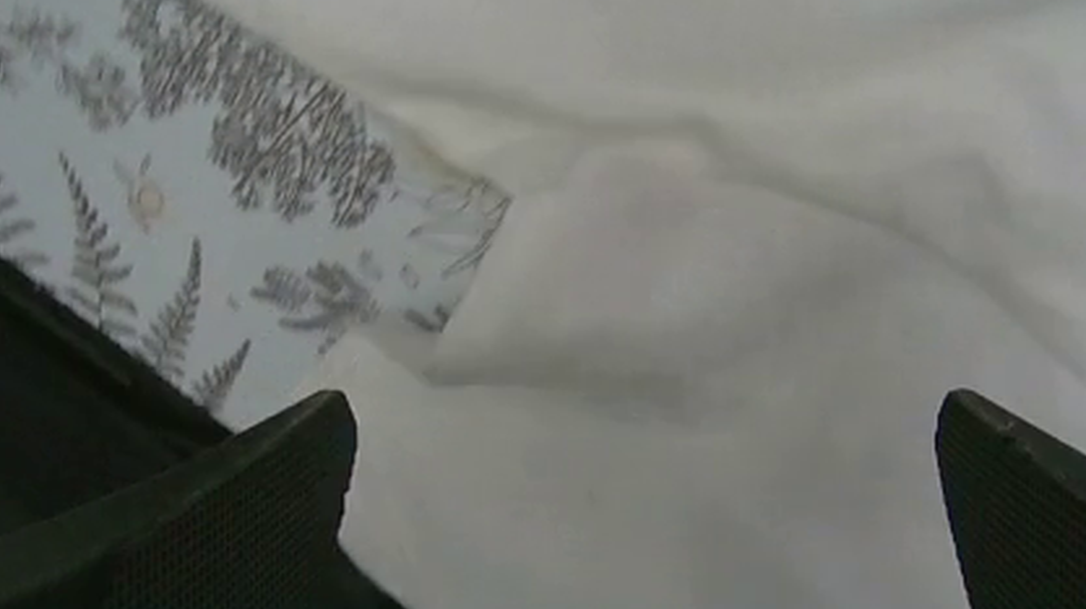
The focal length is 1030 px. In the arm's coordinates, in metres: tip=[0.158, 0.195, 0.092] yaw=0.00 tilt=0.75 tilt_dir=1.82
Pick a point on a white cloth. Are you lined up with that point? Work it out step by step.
White cloth: at (878, 113)
Where the gripper would land if it went straight down: (729, 317)
Error right in the image ≈ 0.031 m
Error up in the image ≈ 0.044 m
Image right, in the arm's axes = (cos(yaw), sin(yaw)) = (cos(0.00), sin(0.00)) = (1.000, 0.000)
Image up, in the arm's axes = (-sin(yaw), cos(yaw)) = (0.000, 1.000)
Move = error right × image right + error up × image up = 0.031 × (1.000, 0.000) + 0.044 × (0.000, 1.000) = (0.031, 0.044) m
Goal = tip + move = (0.158, 0.195) + (0.031, 0.044) = (0.189, 0.239) m
Length of the move = √(0.031² + 0.044²) = 0.054 m
Lined up (within 0.02 m)? 0.054 ≥ 0.02, so no
